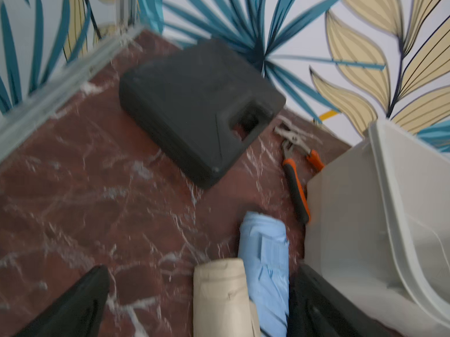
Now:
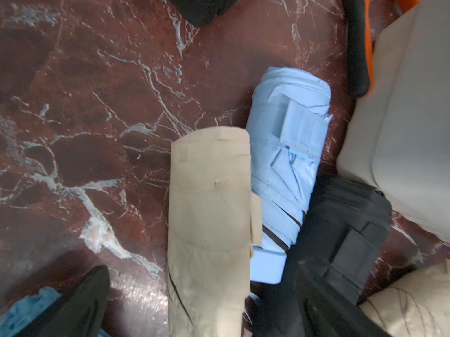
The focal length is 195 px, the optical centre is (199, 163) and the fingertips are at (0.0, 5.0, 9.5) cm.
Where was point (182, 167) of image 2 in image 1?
[204, 287]
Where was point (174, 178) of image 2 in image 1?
[197, 294]
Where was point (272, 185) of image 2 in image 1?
[261, 294]
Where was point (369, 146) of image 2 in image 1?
[317, 259]
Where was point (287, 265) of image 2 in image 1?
out of view
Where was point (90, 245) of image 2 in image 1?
out of view
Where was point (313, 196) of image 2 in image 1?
[290, 300]
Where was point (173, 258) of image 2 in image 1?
out of view
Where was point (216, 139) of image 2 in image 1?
[226, 267]
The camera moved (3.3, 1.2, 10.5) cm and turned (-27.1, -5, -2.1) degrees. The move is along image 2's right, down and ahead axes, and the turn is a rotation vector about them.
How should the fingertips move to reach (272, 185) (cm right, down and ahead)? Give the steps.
In image 1: (261, 294)
Lens distortion: small
Without the rotation = (261, 294) rotated by (27.1, 5, 2.1) degrees = (266, 190)
Disparity in x = 266 - 272 = -6 px, too small to triangulate
Depth ≈ 13.7 cm
Right of the camera = (x - centre x) × depth / focal length = (272 - 199) × 13.7 / 195 = 5.1 cm
Down from the camera = (y - centre y) × depth / focal length = (185 - 163) × 13.7 / 195 = 1.5 cm
From the fingertips = (right, down, depth) - fingertips = (5.1, 1.5, 13.7) - (0.0, 5.0, 9.5) = (5.1, -3.5, 4.2) cm
Would closing now pinch that exact spot? no
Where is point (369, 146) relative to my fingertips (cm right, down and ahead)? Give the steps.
In image 1: (317, 259)
Lens distortion: small
Without the rotation = (317, 259) rotated by (27.1, 5, 2.1) degrees = (325, 166)
Disparity in x = 325 - 369 = -44 px
Pixels from centre = 325 - 199 = 126 px
Depth = (focal length × move right - pixels from centre × move ahead) / disparity = (195 × 3.3 - 126 × 10.5) / (-44) = (643.5 - 1323) / (-44) = -679.5 / (-44) = 15.4 cm
Right of the camera = (x - centre x) × depth / focal length = (369 - 199) × 15.4 / 195 = 13.4 cm
Down from the camera = (y - centre y) × depth / focal length = (146 - 163) × 15.4 / 195 = -1.3 cm
From the fingertips = (right, down, depth) - fingertips = (13.4, -1.3, 15.4) - (0.0, 5.0, 9.5) = (13.4, -6.3, 5.9) cm
Would closing now pinch that exact spot? no
